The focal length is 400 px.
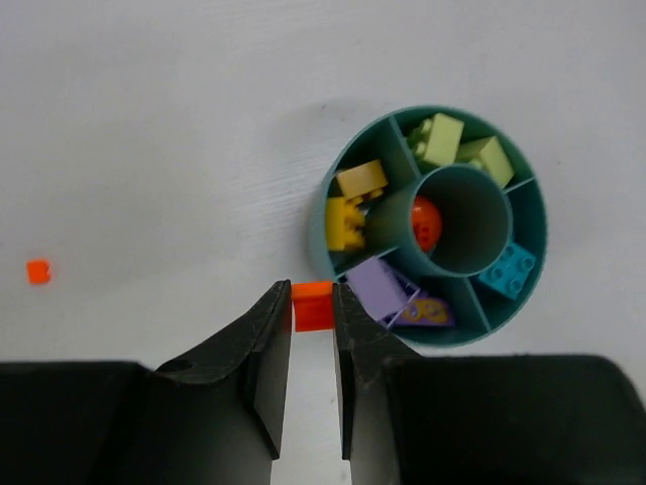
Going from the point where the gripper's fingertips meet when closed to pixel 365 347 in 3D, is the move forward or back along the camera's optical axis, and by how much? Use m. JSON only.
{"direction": "back", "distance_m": 0.065}

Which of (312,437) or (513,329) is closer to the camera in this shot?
(312,437)

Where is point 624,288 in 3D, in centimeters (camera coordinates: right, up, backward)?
(28.1, -3.8, -36.8)

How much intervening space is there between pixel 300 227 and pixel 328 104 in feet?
0.349

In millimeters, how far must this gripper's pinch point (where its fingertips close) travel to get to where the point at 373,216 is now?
137

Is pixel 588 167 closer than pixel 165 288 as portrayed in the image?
No

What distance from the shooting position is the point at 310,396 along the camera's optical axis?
312 mm

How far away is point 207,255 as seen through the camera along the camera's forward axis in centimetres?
30.6

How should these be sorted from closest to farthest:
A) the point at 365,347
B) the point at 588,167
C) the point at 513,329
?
1. the point at 365,347
2. the point at 513,329
3. the point at 588,167

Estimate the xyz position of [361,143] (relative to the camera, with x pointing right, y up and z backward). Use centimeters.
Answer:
(2.3, 6.6, -25.2)

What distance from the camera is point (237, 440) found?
6.2 cm

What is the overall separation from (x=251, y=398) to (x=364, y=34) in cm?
34.7

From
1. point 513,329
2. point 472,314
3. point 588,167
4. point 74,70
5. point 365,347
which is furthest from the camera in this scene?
point 588,167

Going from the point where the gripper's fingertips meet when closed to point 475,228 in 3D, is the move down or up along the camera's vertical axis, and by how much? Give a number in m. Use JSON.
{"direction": "up", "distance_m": 0.028}

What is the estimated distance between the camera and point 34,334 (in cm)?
28.2

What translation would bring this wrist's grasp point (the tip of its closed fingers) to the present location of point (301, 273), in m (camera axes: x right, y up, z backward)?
(-0.014, -0.004, -0.167)

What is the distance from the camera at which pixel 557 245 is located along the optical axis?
358 millimetres

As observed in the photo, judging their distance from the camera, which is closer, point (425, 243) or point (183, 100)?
point (425, 243)

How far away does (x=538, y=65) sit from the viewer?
1.202 feet

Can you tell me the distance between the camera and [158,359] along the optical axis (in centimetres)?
29.5

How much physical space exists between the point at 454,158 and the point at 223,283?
190mm

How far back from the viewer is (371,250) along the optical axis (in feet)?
0.876

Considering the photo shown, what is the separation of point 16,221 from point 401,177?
0.906 feet

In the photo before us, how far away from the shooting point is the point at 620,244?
37.0cm

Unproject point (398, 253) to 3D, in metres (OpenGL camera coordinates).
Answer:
(0.042, -0.003, -0.232)

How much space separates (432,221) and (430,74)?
15.6 centimetres

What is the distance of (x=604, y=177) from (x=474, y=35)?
0.593 feet
